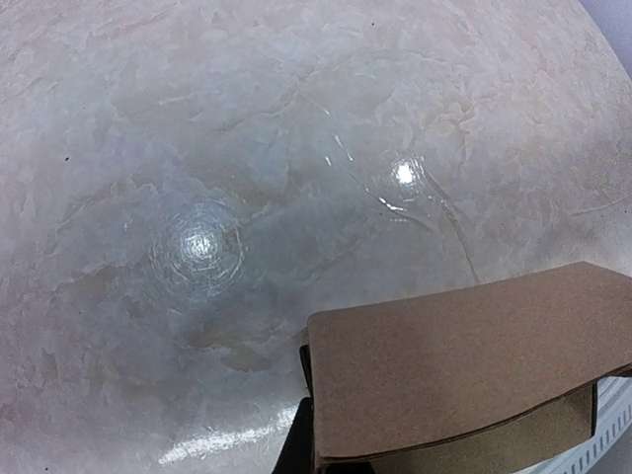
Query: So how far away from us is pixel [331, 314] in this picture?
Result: about 19.5 cm
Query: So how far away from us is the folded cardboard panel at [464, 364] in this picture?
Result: about 10.6 cm
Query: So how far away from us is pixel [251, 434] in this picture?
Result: about 18.1 cm
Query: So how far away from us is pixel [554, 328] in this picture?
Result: about 12.0 cm
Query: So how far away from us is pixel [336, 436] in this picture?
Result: about 7.2 cm
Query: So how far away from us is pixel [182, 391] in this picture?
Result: about 18.0 cm
